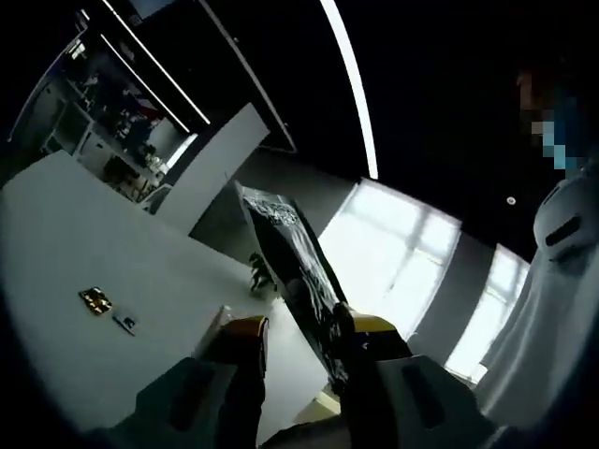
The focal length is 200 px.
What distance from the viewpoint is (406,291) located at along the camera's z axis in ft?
7.126

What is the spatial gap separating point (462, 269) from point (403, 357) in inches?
110.72

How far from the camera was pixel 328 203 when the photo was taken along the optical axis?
3050mm

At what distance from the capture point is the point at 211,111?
369.7cm

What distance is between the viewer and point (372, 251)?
256.6cm

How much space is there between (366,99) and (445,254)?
2.147 m

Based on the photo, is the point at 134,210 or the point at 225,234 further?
the point at 225,234

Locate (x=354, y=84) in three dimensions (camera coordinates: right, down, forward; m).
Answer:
(0.469, -1.302, 1.467)

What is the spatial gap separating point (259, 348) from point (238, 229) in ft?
11.083

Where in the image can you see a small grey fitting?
(124,325)

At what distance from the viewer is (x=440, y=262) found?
214.4cm

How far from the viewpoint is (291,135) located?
3.324 m

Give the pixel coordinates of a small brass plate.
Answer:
(94, 300)

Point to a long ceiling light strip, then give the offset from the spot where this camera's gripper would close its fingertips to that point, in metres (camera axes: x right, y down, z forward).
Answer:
(354, 83), offset (0.470, -1.358, 1.334)

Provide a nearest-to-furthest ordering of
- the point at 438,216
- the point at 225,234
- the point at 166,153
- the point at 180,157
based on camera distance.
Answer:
the point at 438,216, the point at 180,157, the point at 225,234, the point at 166,153

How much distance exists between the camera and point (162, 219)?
2.422 metres

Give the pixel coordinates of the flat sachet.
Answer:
(298,282)

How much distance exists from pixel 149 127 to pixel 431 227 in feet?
18.170

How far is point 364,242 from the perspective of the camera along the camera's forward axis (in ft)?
8.690

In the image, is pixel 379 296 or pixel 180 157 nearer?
pixel 379 296

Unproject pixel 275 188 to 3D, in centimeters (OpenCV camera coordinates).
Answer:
(-50.1, -64.5, 347.2)
